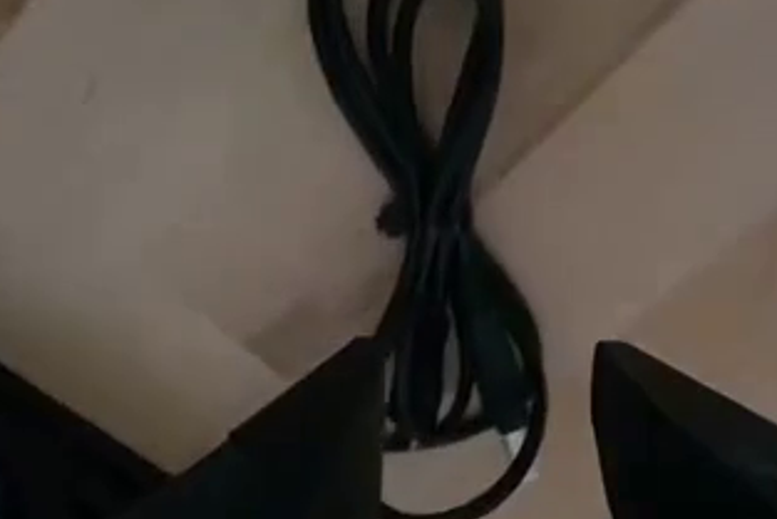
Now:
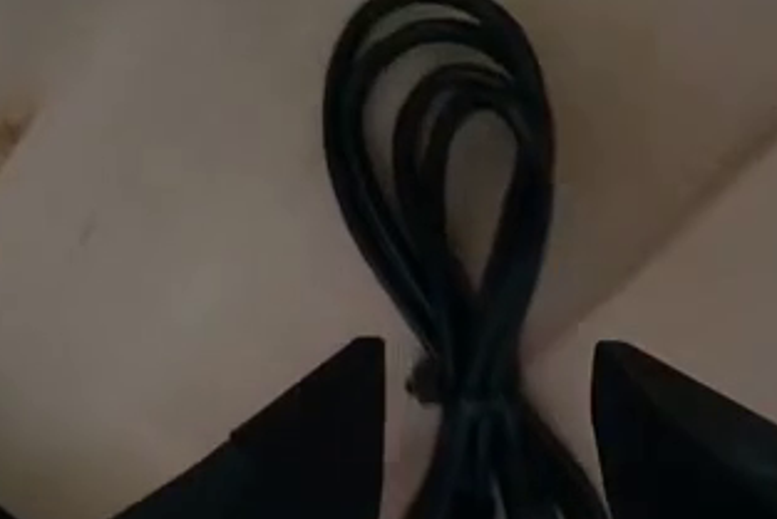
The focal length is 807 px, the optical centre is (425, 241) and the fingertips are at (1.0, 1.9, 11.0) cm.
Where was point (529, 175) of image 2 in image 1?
[486, 28]
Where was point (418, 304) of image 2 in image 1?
[388, 151]
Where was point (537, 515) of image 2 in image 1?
[484, 320]
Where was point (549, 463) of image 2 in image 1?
[496, 280]
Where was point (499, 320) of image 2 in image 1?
[456, 166]
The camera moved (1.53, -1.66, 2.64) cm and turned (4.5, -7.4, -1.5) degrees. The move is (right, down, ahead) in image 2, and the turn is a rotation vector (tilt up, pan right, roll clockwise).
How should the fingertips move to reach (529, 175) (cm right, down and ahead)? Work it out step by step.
Match in image 1: (486, 28)
Lens distortion: small
With the camera's turn undone = (486, 28) rotated by (-4.5, 7.4, 1.5) degrees = (595, 94)
Shift in y = 94 − 175 = -81 px
Pixels from centre = 94 − 241 = -147 px
Depth = (focal length × move down − pixels from centre × move ahead) ÷ shift = (807 × (-1.66) − (-147) × 2.64) ÷ (-81) = (-1339.62 − (-388.08)) ÷ (-81) = -951.54 ÷ (-81) = 11.7 cm
Right of the camera = (x − centre x) × depth ÷ focal length = (529 − 425) × 11.7 ÷ 807 = 1.5 cm
Down from the camera = (y − centre y) × depth ÷ focal length = (175 − 241) × 11.7 ÷ 807 = -1.0 cm
Offset = (right, down, depth) − fingertips = (1.5, -1.0, 11.7) − (1.0, 1.9, 11.0) = (0.5, -2.9, 0.7) cm
If I closed now, would that point be between the fingertips? no
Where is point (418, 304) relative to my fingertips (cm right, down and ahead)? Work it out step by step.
Match in image 1: (388, 151)
Lens distortion: small
With the camera's turn undone = (388, 151) rotated by (-4.5, 7.4, 1.5) degrees = (494, 215)
Shift in y = 215 − 304 = -89 px
Pixels from centre = 215 − 241 = -26 px
Depth = (focal length × move down − pixels from centre × move ahead) ÷ shift = (807 × (-1.66) − (-26) × 2.64) ÷ (-89) = (-1339.62 − (-68.64)) ÷ (-89) = -1270.98 ÷ (-89) = 14.3 cm
Right of the camera = (x − centre x) × depth ÷ focal length = (418 − 425) × 14.3 ÷ 807 = -0.1 cm
Down from the camera = (y − centre y) × depth ÷ focal length = (304 − 241) × 14.3 ÷ 807 = 1.1 cm
Offset = (right, down, depth) − fingertips = (-0.1, 1.1, 14.3) − (1.0, 1.9, 11.0) = (-1.1, -0.8, 3.3) cm
If I closed now, would that point be between the fingertips? no
